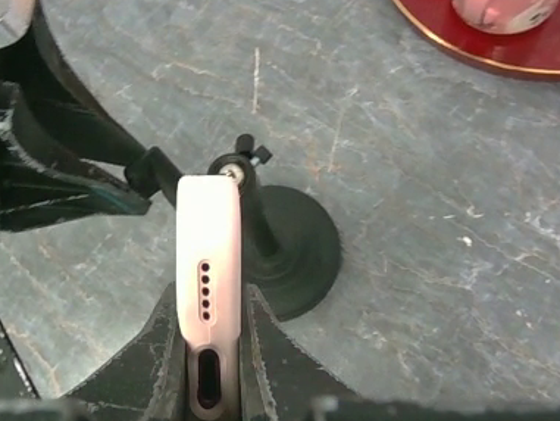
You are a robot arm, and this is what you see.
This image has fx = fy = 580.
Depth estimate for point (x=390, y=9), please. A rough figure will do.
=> 54 cm.
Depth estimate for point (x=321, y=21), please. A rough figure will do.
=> 55 cm.
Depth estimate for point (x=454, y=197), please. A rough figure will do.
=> 48 cm.
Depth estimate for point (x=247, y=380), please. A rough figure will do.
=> 9 cm.
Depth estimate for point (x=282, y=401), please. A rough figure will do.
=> 8 cm.
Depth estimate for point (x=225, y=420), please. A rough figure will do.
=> 10 cm.
